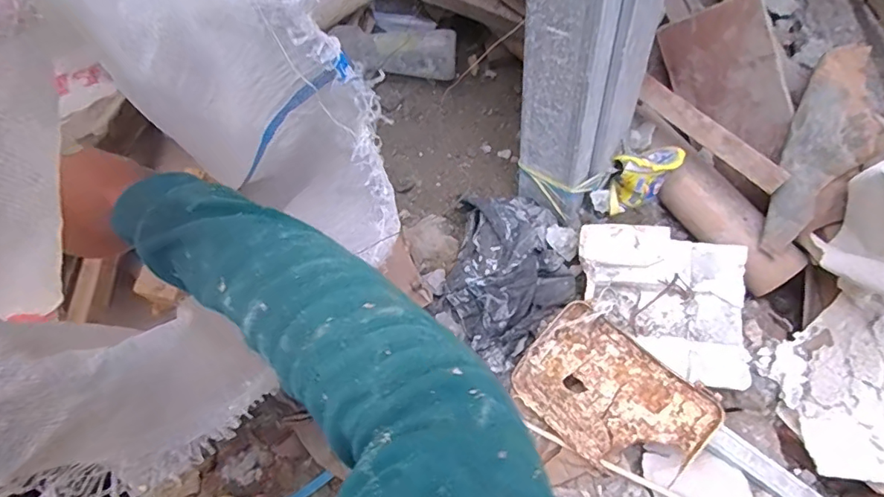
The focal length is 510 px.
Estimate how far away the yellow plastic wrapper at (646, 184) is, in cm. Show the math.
Endpoints: (613, 158), (685, 158)
Physical size: about 8.7 cm
Apparent size = 685 - 613 = 72 px
Distance = focal length * physical size / apparent size = 510 * 8.7 / 72 = 61.6 cm
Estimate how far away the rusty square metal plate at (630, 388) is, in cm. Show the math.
Endpoints: (529, 345), (689, 464)
Physical size: about 21.9 cm
Apparent size = sqrt((689 - 529)^2 + (464 - 345)^2) = 199 px
Distance = focal length * physical size / apparent size = 510 * 21.9 / 199 = 56.1 cm
